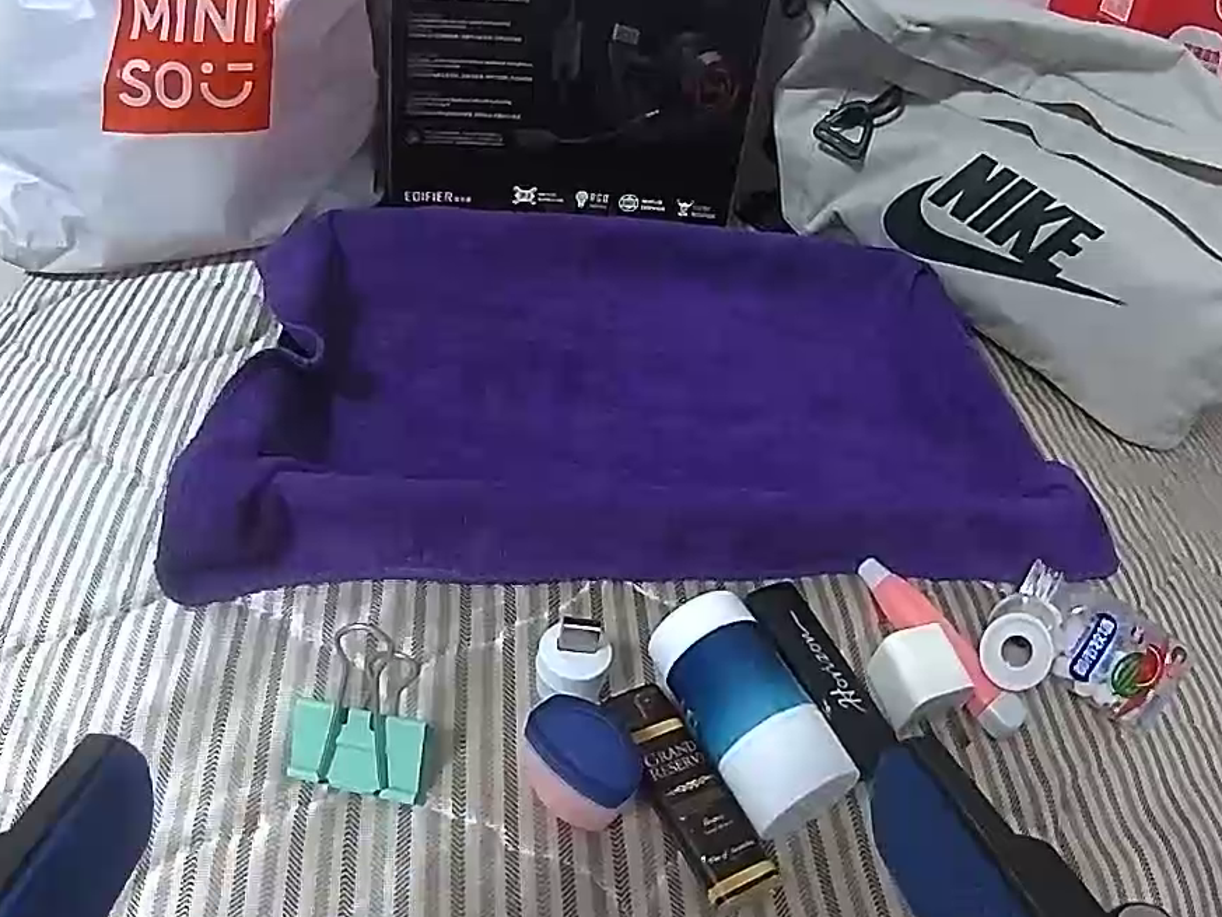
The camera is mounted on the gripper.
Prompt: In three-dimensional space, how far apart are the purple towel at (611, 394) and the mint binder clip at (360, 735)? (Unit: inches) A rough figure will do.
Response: Approximately 8 inches

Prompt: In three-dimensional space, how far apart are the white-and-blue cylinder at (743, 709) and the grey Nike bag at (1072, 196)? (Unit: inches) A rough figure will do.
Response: Approximately 13 inches

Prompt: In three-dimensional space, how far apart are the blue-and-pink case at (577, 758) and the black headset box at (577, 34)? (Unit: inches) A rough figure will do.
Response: Approximately 15 inches

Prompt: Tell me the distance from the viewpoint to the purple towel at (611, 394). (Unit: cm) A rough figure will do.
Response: Approximately 38 centimetres

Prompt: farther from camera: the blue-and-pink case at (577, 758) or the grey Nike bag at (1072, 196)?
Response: The grey Nike bag

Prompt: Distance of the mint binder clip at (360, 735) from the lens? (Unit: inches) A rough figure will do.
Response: Approximately 10 inches

